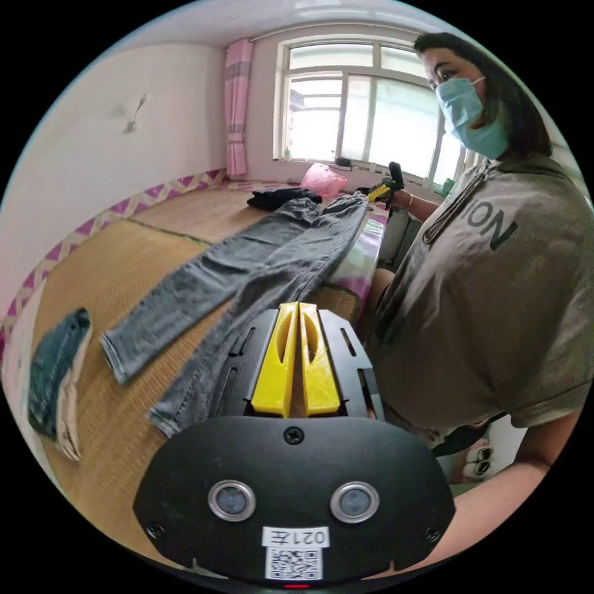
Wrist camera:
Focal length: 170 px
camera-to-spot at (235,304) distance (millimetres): 350
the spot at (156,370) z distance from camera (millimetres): 241
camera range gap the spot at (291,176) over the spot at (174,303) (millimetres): 1280
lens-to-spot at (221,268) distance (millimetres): 443
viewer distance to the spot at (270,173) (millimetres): 1675
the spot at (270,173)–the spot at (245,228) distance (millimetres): 1562
